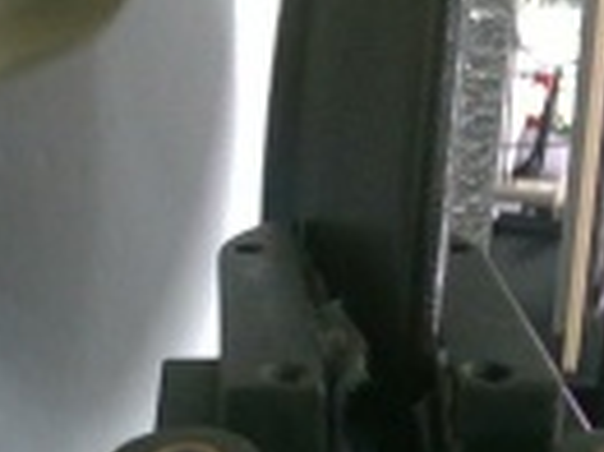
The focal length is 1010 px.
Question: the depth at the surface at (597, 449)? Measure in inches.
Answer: 3.0

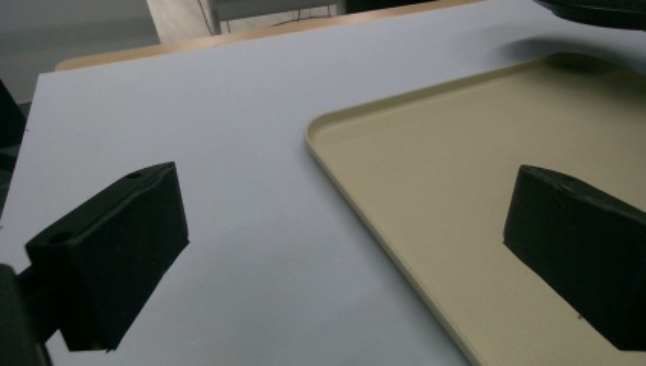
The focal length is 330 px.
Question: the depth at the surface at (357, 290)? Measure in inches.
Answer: 7.5

